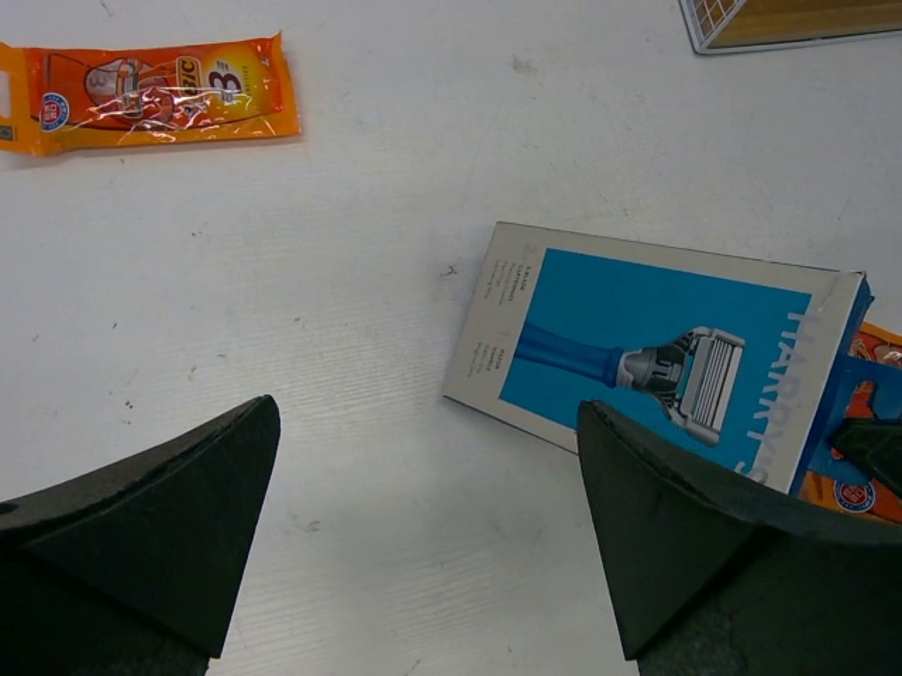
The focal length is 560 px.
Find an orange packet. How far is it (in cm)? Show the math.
Position in the image: (227, 90)
Edge pixels: (147, 49), (150, 144)
Apparent span = sqrt((150 - 147)^2 + (144 - 49)^2) = 95 px
True span ≈ 6.2 cm
Distance = focal length * true span / apparent span = 560 * 6.2 / 95 = 36.5 cm
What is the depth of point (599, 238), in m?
0.299
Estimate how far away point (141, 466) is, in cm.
9.4
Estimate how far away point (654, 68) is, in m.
0.427
